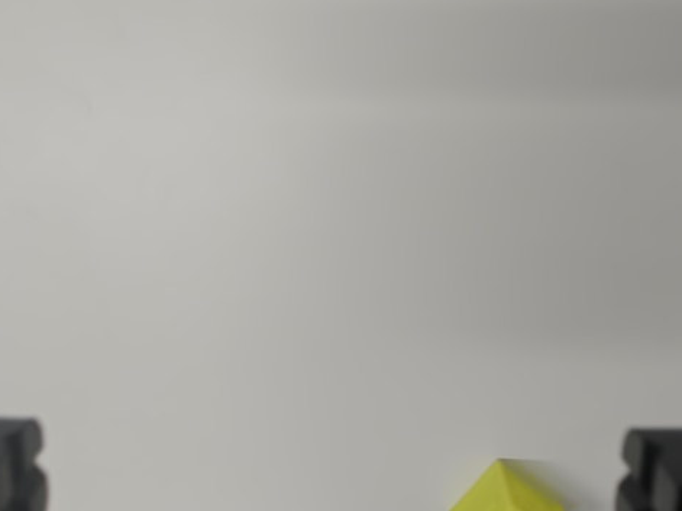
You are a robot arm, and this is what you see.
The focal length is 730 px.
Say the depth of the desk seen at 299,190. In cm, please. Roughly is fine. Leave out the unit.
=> 45
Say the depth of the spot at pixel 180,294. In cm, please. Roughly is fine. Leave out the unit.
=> 47
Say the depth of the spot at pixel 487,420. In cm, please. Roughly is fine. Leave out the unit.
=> 48
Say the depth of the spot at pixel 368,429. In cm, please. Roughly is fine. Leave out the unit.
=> 49
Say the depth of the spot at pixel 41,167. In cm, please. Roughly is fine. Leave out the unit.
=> 45
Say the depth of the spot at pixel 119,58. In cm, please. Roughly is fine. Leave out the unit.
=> 43
